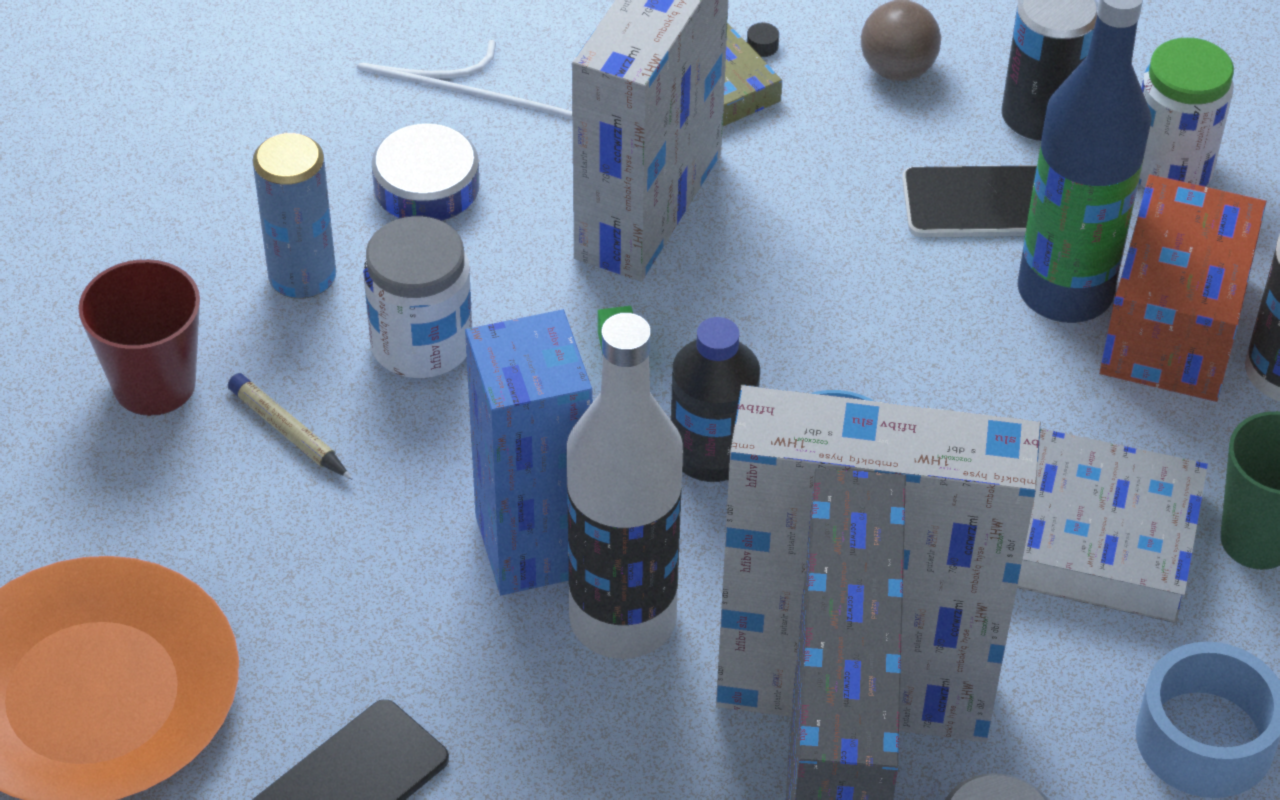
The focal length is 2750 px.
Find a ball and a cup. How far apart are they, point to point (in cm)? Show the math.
Ball: at (900, 40), depth ≈ 224.7 cm
Cup: at (143, 319), depth ≈ 206.5 cm
Offset in the image plane ≈ 63.1 cm
Depth offset = 224.7 - 206.5 = 18.2 cm
Straight-line distance = sqrt(offset in the image plane^2 + depth offset^2) = sqrt(63.1^2 + 18.2^2) = 65.7 cm
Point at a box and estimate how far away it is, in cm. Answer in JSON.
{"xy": [524, 443], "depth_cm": 182.8}
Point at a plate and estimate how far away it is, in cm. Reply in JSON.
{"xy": [108, 677], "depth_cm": 189.7}
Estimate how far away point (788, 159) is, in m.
2.236
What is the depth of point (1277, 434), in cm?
194.8
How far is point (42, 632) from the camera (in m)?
1.918
